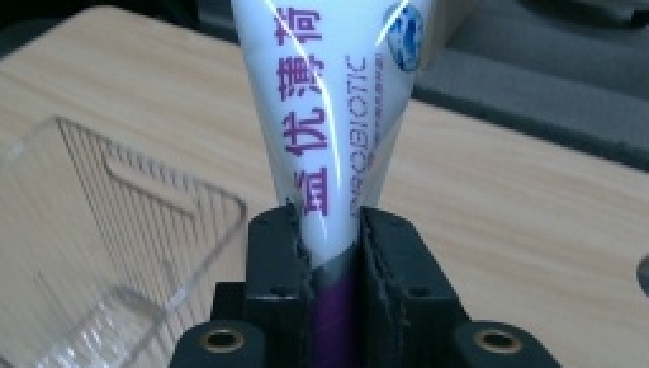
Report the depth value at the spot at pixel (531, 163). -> 38.9 cm
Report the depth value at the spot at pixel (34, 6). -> 163.9 cm
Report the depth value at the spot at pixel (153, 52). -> 49.5 cm
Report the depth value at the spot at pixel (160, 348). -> 17.5 cm
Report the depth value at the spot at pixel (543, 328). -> 29.6 cm
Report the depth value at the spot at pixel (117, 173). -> 23.7 cm
